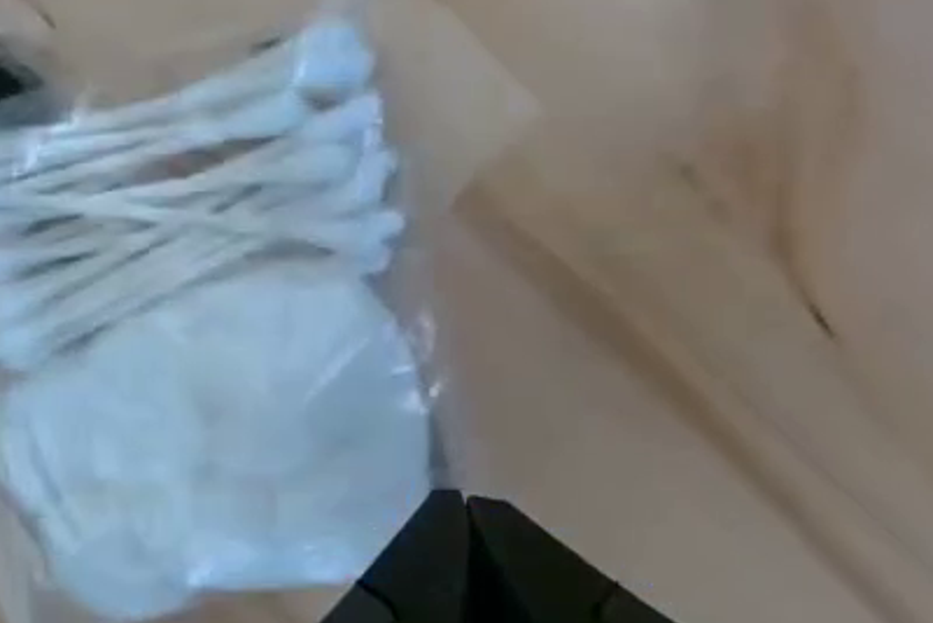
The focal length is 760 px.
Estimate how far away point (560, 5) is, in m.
0.108
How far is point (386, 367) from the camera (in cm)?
12.4
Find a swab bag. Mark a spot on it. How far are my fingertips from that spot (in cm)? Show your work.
Where the fingertips would meet: at (465, 520), depth ≈ 10.9 cm
Swab bag: at (194, 367), depth ≈ 13.0 cm
Forward = object depth − fingertip depth = 13.0 − 10.9 = 2.1 cm
Right of the fingertips ≈ -4.4 cm
Down from the fingertips ≈ -2.3 cm
Total distance = √(forward² + right² + down²) = √(2.1² + (-4.4)² + (-2.3)²) = 5.4 cm
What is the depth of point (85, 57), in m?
0.128
